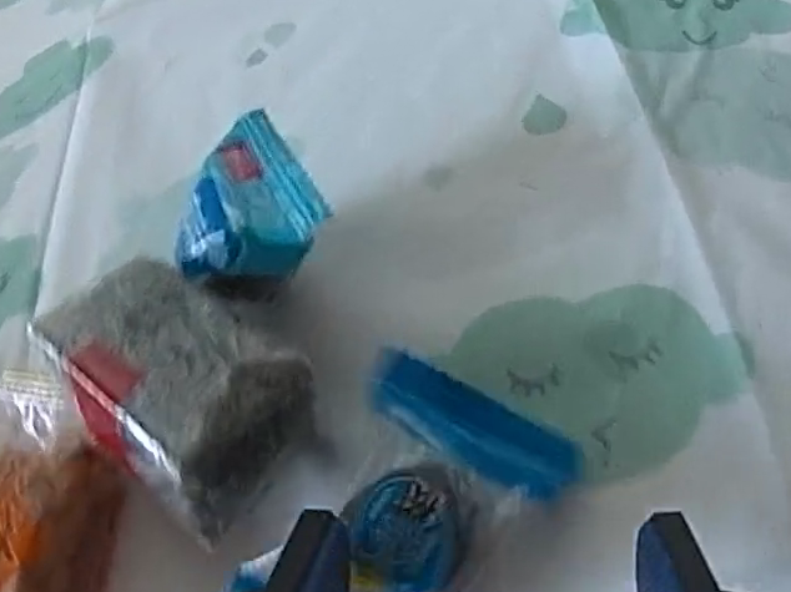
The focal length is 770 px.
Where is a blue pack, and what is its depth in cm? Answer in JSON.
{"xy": [248, 201], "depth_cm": 15.6}
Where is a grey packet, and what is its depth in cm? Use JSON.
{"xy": [192, 400], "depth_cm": 13.3}
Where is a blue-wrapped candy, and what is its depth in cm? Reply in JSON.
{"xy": [411, 525], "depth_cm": 13.1}
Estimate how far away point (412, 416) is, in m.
0.139
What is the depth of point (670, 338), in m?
0.155
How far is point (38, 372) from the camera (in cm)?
18.2
